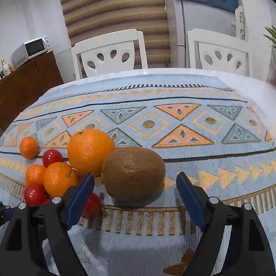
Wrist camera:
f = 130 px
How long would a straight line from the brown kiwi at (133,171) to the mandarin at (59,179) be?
7.9 centimeters
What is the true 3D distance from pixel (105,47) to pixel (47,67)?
123.5 centimeters
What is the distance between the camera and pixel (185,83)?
29.9 centimeters
